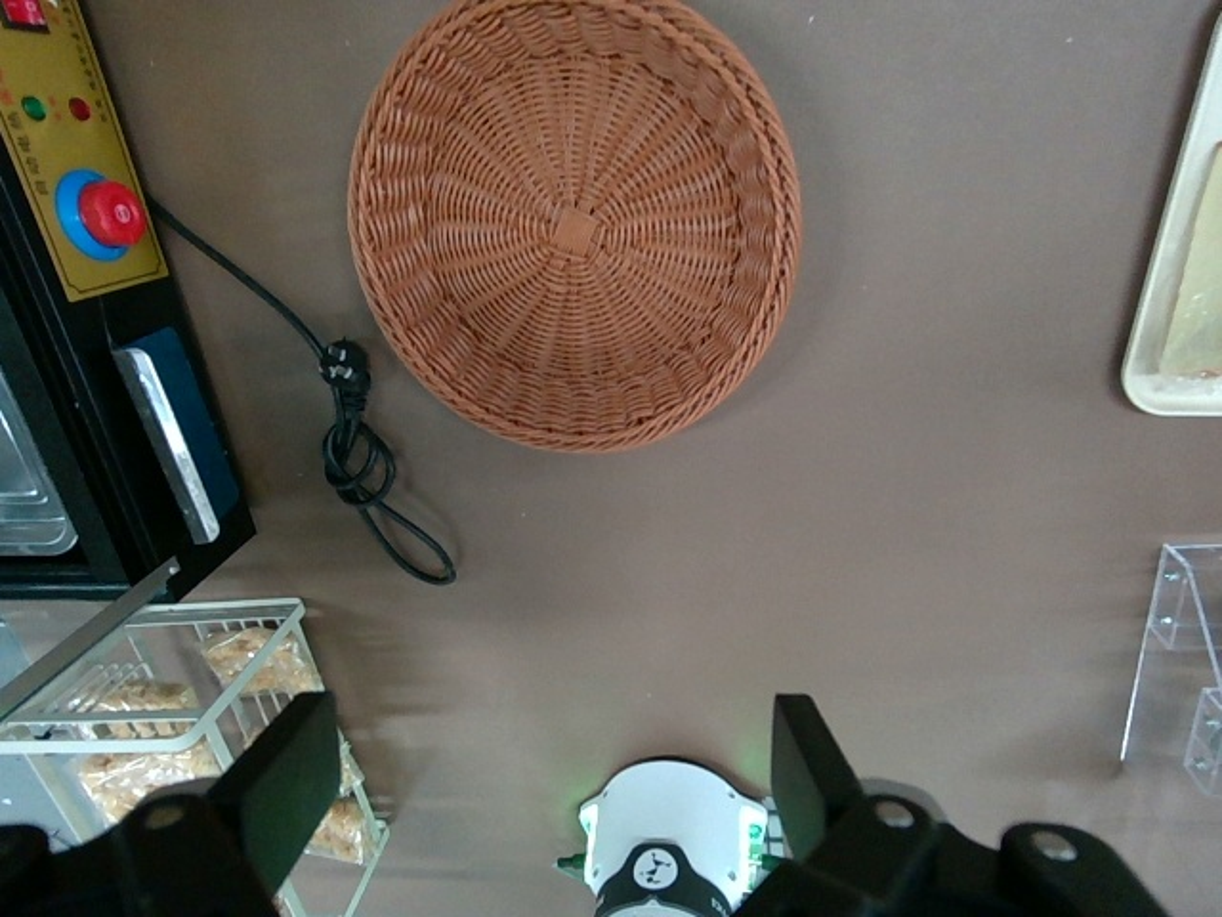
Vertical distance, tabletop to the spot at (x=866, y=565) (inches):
0.0
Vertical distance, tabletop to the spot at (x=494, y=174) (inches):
0.6
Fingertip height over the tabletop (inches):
16.2
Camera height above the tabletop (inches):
21.0
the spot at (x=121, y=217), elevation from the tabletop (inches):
2.8
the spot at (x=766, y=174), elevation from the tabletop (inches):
2.2
